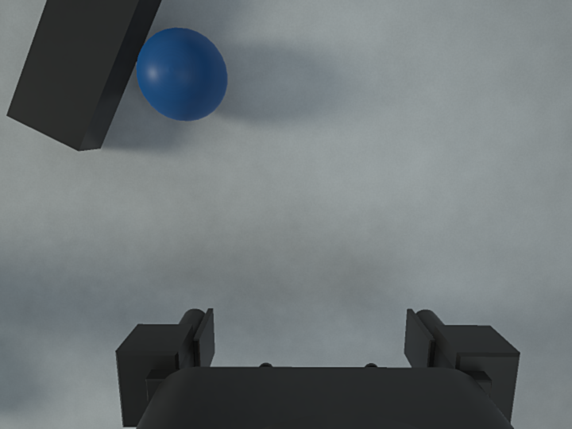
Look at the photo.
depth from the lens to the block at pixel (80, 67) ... 16.2 centimetres
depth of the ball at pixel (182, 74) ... 14.8 centimetres
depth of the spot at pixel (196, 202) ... 20.0 centimetres
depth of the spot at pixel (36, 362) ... 22.1 centimetres
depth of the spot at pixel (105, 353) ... 22.0 centimetres
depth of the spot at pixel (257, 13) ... 17.9 centimetres
